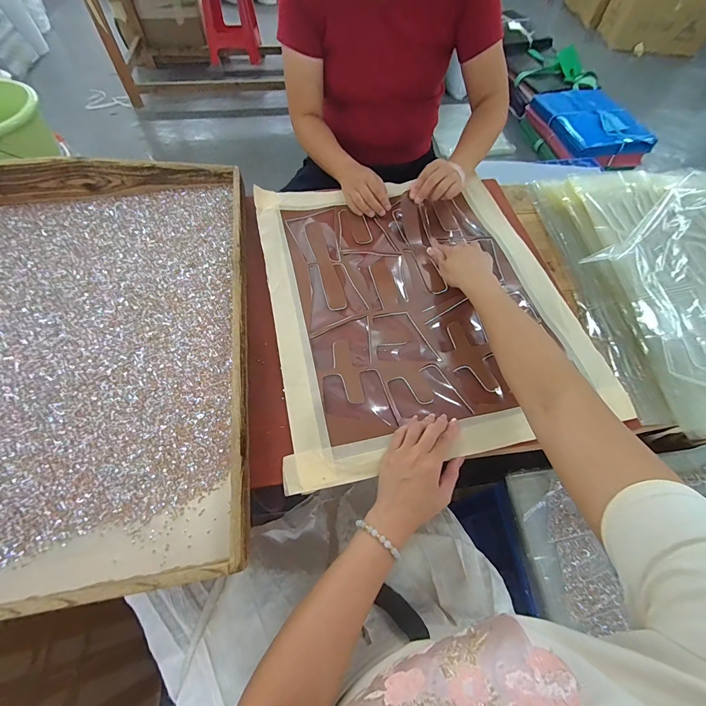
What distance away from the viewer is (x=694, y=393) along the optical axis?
49.2 centimetres

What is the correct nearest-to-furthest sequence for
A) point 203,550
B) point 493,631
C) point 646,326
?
point 493,631 < point 203,550 < point 646,326

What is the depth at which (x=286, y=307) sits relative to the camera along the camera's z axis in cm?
57.7

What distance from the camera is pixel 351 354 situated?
1.777ft

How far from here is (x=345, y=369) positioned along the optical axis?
52.7 cm

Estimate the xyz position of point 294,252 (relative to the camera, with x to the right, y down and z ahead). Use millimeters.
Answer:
(-111, -189, 646)

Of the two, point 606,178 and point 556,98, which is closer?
point 606,178

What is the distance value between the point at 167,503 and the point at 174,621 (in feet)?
0.508

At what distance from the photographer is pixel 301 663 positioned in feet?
1.062

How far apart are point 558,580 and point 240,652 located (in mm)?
509

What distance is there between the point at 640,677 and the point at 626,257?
0.596 m

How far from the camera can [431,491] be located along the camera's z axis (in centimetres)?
43.0

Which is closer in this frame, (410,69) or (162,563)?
(162,563)

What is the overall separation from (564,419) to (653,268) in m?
0.419

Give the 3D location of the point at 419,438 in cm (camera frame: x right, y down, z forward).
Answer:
(8.5, 11.0, 44.0)

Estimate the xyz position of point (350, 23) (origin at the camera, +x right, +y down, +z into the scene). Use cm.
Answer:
(-0.4, -60.9, 63.3)

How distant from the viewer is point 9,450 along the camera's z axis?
17.35 inches

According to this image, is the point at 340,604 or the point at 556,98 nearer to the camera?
the point at 340,604

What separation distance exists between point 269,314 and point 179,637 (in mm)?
448

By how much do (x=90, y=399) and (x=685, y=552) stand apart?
64.2 centimetres

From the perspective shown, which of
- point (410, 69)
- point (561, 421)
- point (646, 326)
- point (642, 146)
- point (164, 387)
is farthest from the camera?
point (642, 146)

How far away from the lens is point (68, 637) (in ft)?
2.001

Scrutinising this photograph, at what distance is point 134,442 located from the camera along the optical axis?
45.3cm
